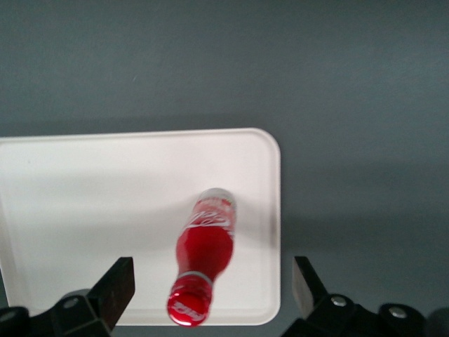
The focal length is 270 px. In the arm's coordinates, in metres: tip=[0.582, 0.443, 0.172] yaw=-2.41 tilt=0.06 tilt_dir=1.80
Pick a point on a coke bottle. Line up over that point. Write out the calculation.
Coke bottle: pixel (203, 267)
Going straight down, the gripper lands at: (224, 186)
Gap right in the picture: about -0.006 m
Gap up in the picture: about -0.013 m
Picture right, in the arm's axes = (cos(yaw), sin(yaw)) = (cos(-2.41), sin(-2.41)) = (-0.744, -0.668)
Picture up, in the arm's axes = (-sin(yaw), cos(yaw)) = (0.668, -0.744)
Move = gap right * picture right + gap up * picture up = -0.006 * (-0.744, -0.668) + (-0.013) * (0.668, -0.744) = (-0.004, 0.014) m
New position = tip + move = (0.582, 0.443) + (-0.004, 0.014) = (0.578, 0.457) m
Distance to move = sqrt((-0.004)^2 + 0.014^2) = 0.015 m
Lined up before the move (within 0.02 m)? 0.015 < 0.02, so yes
